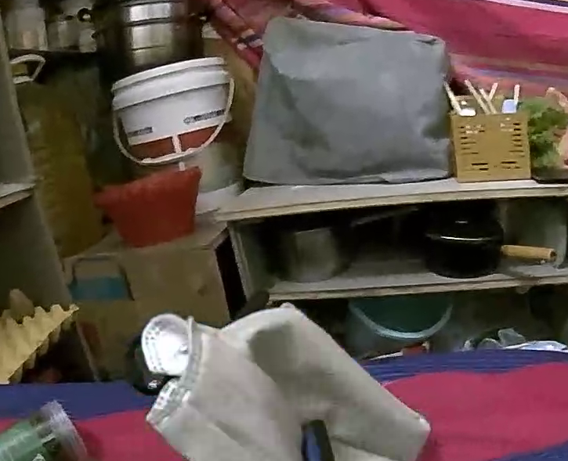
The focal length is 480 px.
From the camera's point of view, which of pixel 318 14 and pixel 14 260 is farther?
pixel 318 14

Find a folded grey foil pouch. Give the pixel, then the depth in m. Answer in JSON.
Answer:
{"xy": [265, 444], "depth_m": 0.098}

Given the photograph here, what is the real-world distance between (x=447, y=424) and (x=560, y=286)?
2.622ft

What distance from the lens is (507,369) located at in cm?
37.8

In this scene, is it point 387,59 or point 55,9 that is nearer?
point 387,59

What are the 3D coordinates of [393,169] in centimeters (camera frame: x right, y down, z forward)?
(22.2, -12.8, 96.4)

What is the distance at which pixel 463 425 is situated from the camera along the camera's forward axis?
328mm

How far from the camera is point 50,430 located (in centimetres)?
34.4

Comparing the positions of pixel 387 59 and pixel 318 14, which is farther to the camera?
pixel 318 14

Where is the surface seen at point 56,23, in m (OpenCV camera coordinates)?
(-0.610, -0.597, 1.147)

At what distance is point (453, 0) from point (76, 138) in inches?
39.22

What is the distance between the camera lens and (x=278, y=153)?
3.668ft

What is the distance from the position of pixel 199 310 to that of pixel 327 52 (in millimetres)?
582

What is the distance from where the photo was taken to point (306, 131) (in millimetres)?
1035

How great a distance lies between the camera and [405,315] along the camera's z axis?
1088mm

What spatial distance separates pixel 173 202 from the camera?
0.961 meters

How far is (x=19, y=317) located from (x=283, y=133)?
706 millimetres

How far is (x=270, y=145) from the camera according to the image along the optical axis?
3.678 ft
